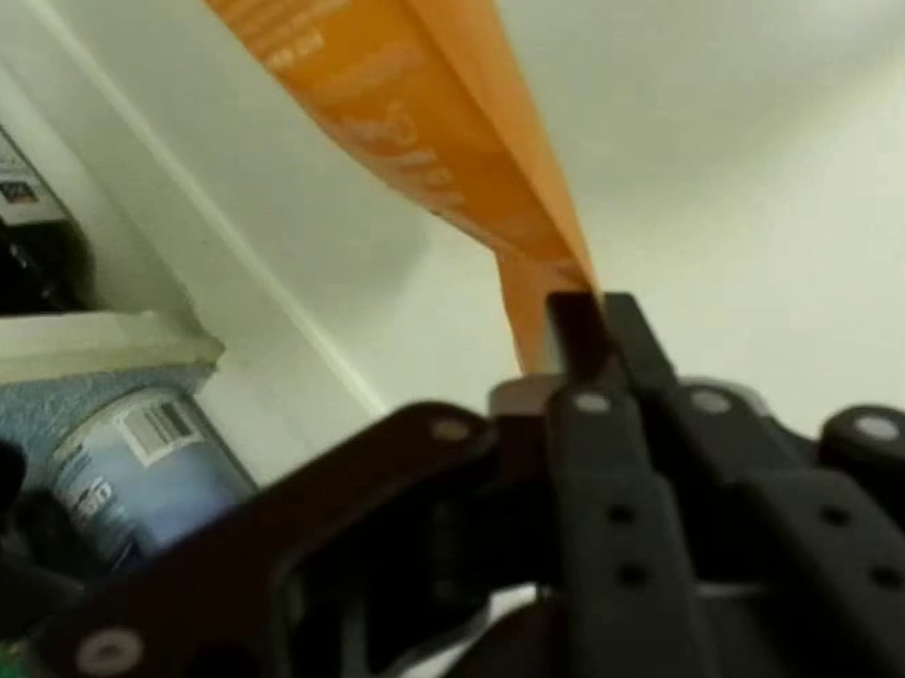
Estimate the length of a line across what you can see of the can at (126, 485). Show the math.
Actual size ~ 8.4 cm
Edge pixels: (75, 522), (211, 426)
Size in pixels = sqrt((211 - 75)**2 + (522 - 426)**2) = 166 px
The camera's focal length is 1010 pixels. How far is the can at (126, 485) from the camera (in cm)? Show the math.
Depth = focal length * actual size / size in pixels = 1010 * 8.4 / 166 = 51.1 cm
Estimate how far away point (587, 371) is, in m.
0.139
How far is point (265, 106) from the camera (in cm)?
51.0
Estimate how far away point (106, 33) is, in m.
0.571
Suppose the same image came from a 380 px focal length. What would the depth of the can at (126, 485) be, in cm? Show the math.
Depth = focal length * actual size / size in pixels = 380 * 8.4 / 166 = 19.2 cm
